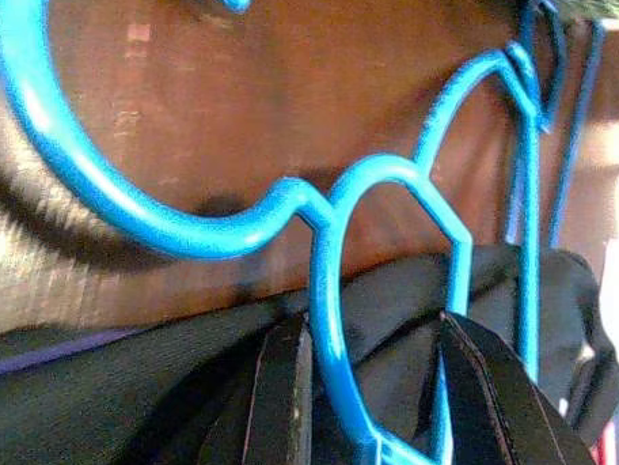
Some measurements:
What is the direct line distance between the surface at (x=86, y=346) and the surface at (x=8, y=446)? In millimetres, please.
19
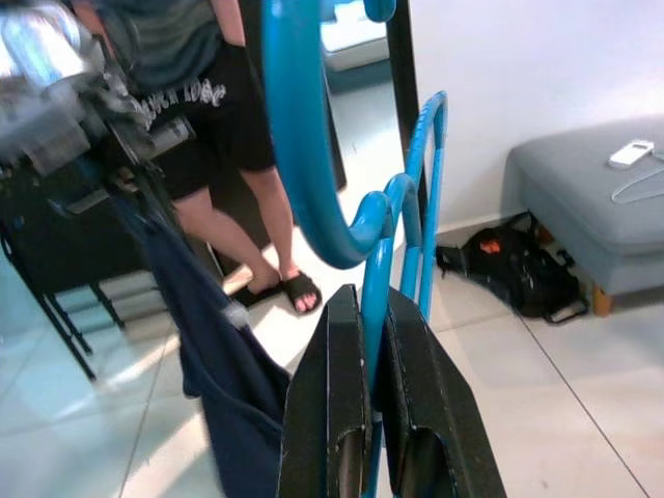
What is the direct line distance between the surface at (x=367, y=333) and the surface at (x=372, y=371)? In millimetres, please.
7
